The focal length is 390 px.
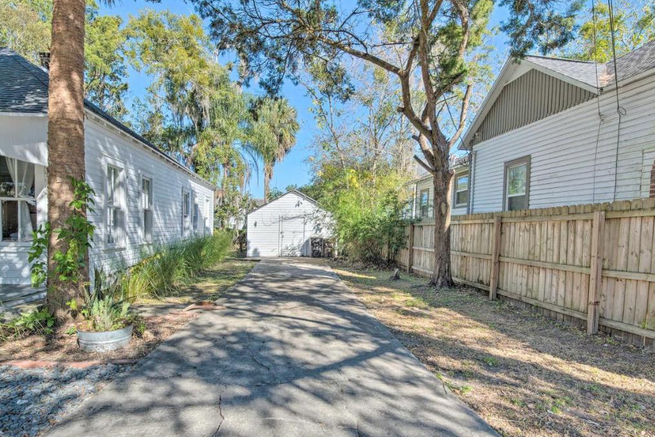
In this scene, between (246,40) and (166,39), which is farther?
(166,39)

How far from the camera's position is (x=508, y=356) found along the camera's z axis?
440 cm

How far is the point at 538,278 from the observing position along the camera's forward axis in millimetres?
6508

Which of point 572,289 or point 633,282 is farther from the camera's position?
point 572,289

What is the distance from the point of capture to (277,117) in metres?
28.6

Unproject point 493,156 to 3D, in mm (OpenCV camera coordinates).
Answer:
(5062, -1881, 12277)

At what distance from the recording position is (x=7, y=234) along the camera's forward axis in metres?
6.87

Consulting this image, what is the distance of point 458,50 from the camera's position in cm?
970

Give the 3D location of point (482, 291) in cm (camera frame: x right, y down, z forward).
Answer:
(331, 159, 836)

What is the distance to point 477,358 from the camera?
431cm

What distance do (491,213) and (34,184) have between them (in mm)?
8883

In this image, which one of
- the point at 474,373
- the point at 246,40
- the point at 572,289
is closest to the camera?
the point at 474,373

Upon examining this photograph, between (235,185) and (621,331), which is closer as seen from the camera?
(621,331)

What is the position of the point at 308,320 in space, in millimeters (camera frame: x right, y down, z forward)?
(-307, 1588, 5901)

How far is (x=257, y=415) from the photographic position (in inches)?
111

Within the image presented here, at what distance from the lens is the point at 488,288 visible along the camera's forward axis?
798cm

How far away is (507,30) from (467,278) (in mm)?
5517

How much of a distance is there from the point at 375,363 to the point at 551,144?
27.2 feet

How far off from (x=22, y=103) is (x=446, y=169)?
8223 millimetres

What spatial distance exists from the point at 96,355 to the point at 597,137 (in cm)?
995

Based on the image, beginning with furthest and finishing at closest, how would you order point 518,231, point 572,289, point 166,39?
point 166,39 > point 518,231 > point 572,289

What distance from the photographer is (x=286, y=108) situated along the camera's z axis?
29212 mm

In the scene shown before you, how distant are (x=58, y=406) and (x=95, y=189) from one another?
17.5ft
